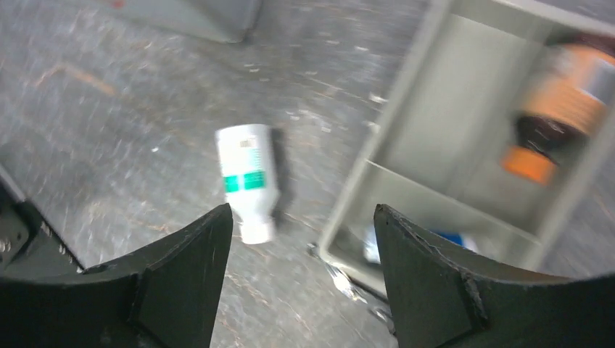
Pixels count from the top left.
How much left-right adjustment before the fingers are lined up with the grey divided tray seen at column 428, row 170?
4.1 inches right
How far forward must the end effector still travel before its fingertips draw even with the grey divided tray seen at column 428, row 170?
about 3.5 inches
